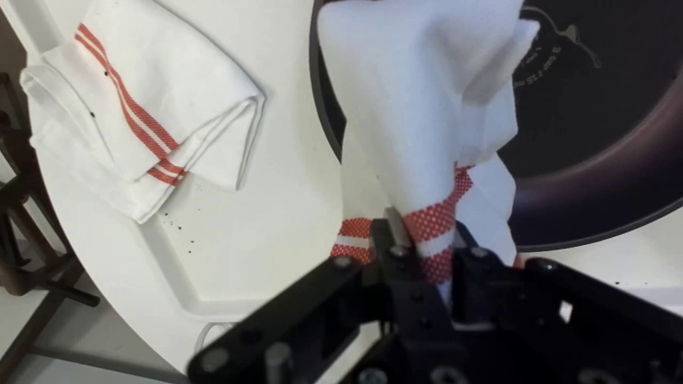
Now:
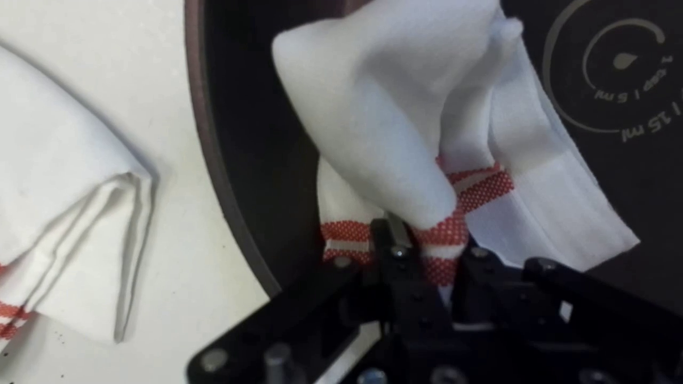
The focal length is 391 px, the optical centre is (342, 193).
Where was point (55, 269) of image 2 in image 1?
[203, 147]
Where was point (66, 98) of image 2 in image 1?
[217, 50]
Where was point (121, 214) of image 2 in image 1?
[248, 117]
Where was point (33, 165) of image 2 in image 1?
[200, 88]
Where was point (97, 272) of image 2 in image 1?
[229, 149]
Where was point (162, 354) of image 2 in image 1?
[260, 198]
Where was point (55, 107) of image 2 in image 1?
[212, 56]
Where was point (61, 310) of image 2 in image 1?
[203, 170]
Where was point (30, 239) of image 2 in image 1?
[192, 130]
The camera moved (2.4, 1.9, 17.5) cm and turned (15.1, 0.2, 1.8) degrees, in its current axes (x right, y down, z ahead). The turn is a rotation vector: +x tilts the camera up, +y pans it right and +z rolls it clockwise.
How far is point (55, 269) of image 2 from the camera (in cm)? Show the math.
Same point in image 1: (203, 147)
Lens distortion: small
Without the rotation = (203, 147) rotated by (-15.1, -0.2, -1.8) degrees = (201, 255)
Parallax in x = 201 - 55 = 146 px
Pixels from centre = 201 - 342 = -141 px
Depth = (focal length · move right - pixels from centre · move ahead) / parallax = (391 · 2.4 - (-141) · 17.5) / 146 = (938.4 - (-2467.5)) / 146 = 3405.9 / 146 = 23.3 cm
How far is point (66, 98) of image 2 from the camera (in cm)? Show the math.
Same point in image 1: (217, 50)
Lens distortion: small
Without the rotation = (217, 50) rotated by (-15.1, -0.2, -1.8) degrees = (220, 162)
Parallax in x = 220 - 66 = 154 px
Pixels from centre = 220 - 342 = -122 px
Depth = (focal length · move right - pixels from centre · move ahead) / parallax = (391 · 2.4 - (-122) · 17.5) / 154 = (938.4 - (-2135)) / 154 = 3073.4 / 154 = 20.0 cm
